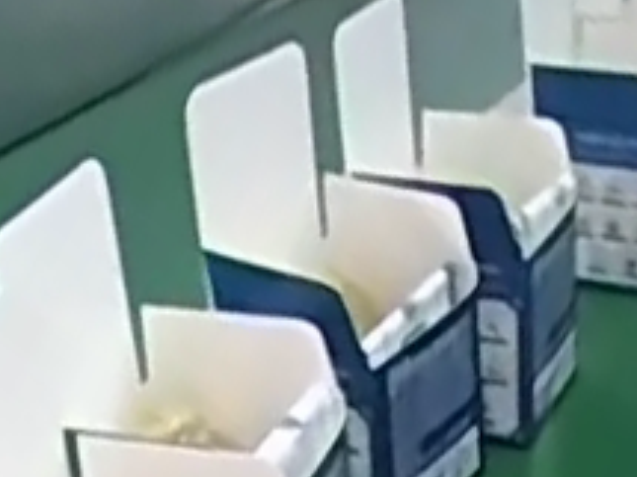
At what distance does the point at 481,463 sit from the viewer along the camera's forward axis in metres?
0.706

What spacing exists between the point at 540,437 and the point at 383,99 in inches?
6.77

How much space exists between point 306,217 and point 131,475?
0.658ft

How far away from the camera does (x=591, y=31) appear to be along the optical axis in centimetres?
89.1

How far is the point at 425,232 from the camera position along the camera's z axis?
67.1cm

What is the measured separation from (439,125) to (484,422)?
14.3cm

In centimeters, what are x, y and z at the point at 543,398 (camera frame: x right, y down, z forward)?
(10.0, 7.1, 72.4)

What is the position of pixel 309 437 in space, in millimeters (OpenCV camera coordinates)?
(-3, 68, 565)

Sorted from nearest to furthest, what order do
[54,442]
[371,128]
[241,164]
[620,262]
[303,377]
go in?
[54,442] → [303,377] → [241,164] → [371,128] → [620,262]

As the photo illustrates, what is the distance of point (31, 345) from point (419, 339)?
0.173 meters

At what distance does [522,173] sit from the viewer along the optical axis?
76.9cm

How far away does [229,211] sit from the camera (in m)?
0.644

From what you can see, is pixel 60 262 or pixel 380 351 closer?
pixel 60 262

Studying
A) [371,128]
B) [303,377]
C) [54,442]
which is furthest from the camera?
[371,128]

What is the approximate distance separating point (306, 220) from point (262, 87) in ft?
0.229

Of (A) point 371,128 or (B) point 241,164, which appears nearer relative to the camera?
(B) point 241,164

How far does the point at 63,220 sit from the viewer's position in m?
0.552

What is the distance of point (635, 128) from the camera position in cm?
82.0

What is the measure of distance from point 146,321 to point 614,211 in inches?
13.15

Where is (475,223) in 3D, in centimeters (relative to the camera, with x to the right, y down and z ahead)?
(6.4, -0.6, 67.4)

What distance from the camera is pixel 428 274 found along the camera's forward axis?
67.0 centimetres

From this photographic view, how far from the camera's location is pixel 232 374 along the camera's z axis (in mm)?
598

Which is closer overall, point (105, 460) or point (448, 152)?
point (105, 460)
